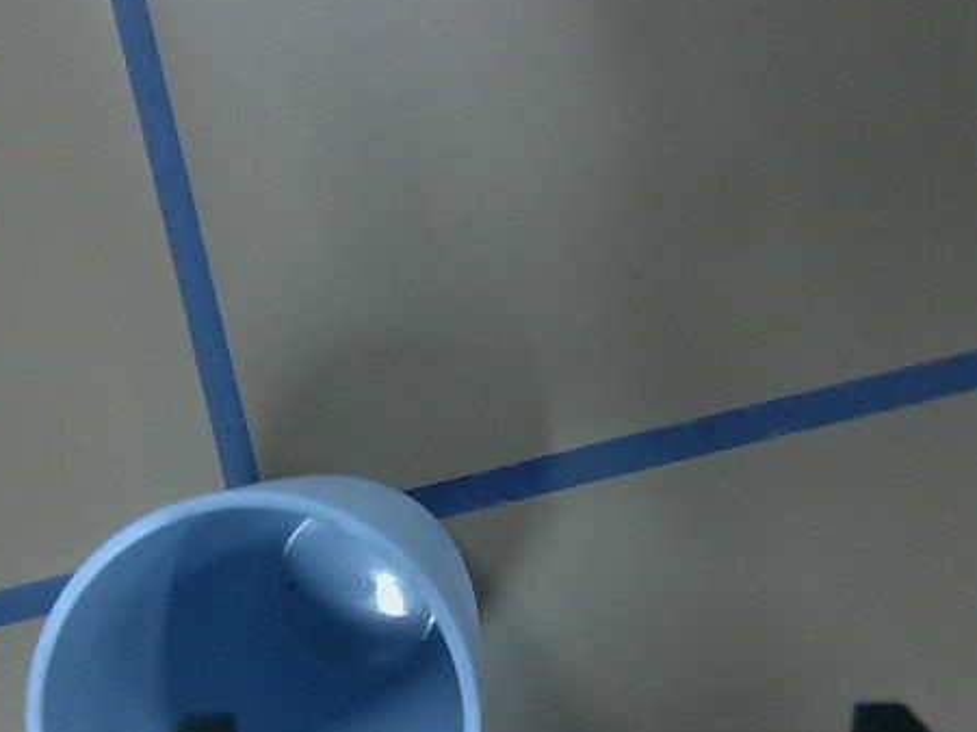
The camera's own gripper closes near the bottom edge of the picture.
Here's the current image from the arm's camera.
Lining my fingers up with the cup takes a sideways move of 55 millimeters to the left.
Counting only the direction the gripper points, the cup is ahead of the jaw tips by 99 millimeters.
